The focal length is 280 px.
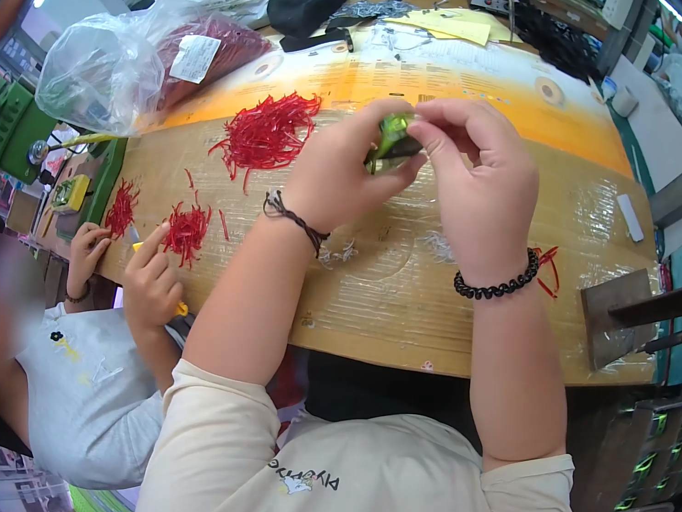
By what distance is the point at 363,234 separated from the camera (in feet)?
1.022

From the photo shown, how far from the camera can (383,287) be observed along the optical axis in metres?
0.293

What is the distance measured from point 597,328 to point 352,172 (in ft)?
1.087

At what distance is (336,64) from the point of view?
1.333 feet

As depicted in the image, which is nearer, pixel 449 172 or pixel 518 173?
pixel 518 173

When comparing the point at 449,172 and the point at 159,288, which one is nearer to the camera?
the point at 449,172

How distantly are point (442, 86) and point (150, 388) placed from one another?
652 millimetres

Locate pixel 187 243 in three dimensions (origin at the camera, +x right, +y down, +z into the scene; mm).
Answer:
(-213, -20, 349)

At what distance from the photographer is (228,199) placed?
0.365 meters

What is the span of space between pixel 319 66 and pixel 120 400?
2.046 feet

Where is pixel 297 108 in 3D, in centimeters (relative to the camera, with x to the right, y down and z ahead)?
(-6.4, -22.0, 37.6)

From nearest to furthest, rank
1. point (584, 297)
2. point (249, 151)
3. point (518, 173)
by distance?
point (518, 173), point (584, 297), point (249, 151)

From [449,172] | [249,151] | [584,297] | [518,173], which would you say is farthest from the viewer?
[249,151]

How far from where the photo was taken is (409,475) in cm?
21.7

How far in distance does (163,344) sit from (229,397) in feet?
0.486

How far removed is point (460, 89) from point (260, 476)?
0.538 metres

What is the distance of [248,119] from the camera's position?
37.9cm

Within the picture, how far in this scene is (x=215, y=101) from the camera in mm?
439

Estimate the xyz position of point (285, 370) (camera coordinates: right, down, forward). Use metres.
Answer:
(-0.169, 0.346, 0.794)

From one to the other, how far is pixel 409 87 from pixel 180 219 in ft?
1.273

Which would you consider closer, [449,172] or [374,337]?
[449,172]

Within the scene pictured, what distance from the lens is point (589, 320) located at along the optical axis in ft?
0.753

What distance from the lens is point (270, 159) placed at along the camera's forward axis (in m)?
0.364
